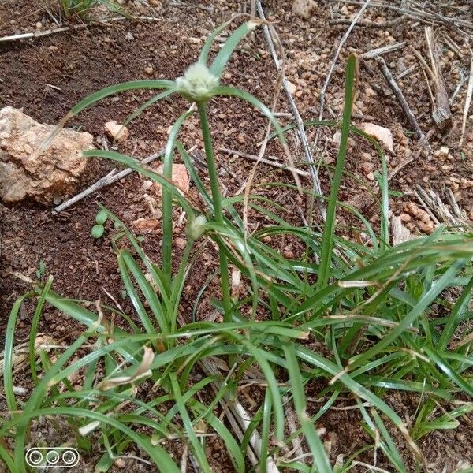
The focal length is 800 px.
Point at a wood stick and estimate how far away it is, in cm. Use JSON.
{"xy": [103, 183], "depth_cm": 33.3}
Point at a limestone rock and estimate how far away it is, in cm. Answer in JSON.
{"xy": [379, 134], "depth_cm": 36.6}
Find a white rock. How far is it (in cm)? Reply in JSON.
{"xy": [176, 178], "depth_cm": 33.9}
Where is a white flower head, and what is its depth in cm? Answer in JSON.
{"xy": [197, 83], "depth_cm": 21.5}
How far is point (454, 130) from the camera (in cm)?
37.9
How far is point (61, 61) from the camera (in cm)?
36.4
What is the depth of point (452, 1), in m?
0.426
